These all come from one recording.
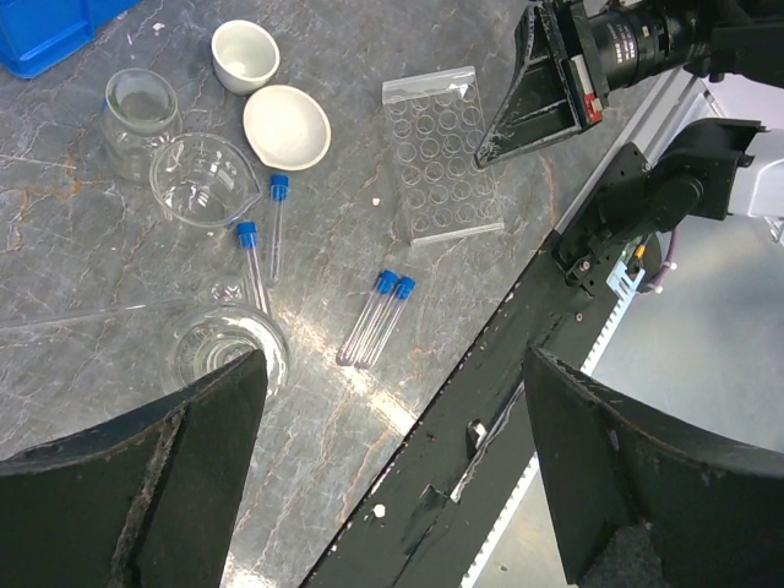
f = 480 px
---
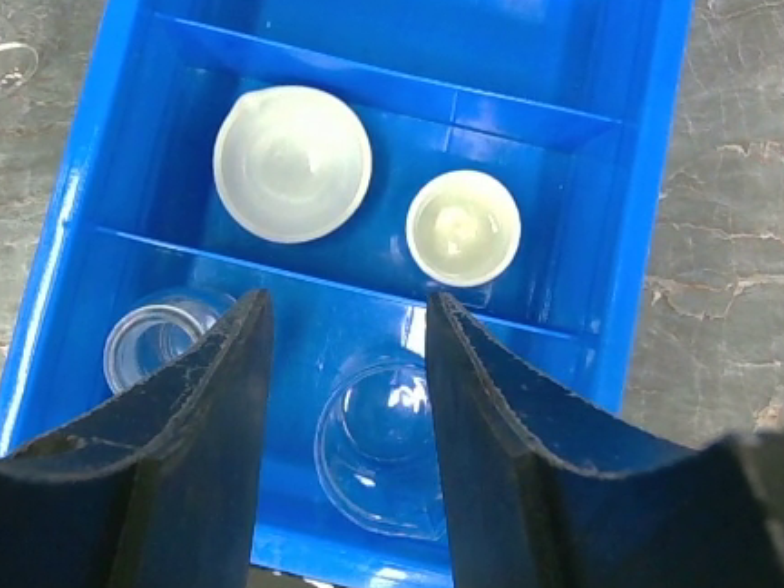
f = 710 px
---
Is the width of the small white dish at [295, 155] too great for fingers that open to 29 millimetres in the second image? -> yes
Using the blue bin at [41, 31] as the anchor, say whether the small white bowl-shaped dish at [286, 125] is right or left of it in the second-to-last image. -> right
